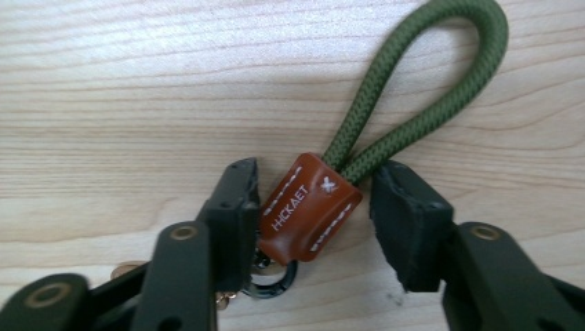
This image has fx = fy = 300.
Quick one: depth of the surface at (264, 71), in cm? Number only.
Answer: 10.0
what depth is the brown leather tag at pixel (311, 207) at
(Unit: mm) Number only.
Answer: 95
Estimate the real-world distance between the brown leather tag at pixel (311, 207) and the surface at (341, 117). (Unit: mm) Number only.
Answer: 32
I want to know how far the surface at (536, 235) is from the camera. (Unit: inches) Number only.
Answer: 4.3
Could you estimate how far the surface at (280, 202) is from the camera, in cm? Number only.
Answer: 8.9
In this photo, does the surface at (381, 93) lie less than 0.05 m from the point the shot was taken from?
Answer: no
